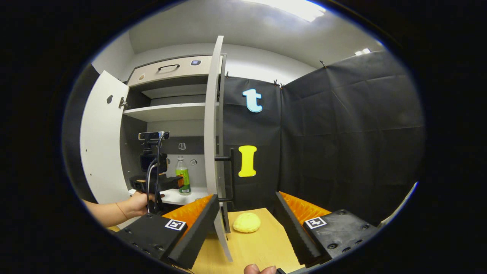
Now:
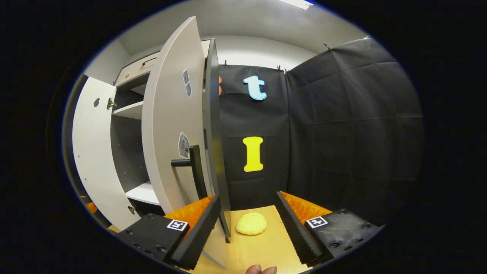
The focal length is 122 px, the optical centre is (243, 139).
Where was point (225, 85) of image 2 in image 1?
[226, 96]
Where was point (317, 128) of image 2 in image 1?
[306, 140]
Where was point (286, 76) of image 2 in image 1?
[281, 90]
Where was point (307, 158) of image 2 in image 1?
[296, 165]
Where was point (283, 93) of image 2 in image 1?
[277, 107]
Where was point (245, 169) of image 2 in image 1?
[240, 174]
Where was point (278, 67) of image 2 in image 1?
[275, 82]
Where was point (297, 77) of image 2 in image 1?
[291, 92]
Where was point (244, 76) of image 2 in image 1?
[244, 89]
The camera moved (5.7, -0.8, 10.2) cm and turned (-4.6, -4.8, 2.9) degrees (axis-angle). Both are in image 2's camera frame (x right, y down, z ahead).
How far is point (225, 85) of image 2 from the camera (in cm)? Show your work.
In image 1: (226, 96)
Lens distortion: too large to triangulate
Estimated depth ~ 102.0 cm
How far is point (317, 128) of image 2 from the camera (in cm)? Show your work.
In image 1: (306, 140)
Lens distortion: too large to triangulate
Estimated depth ~ 82.0 cm
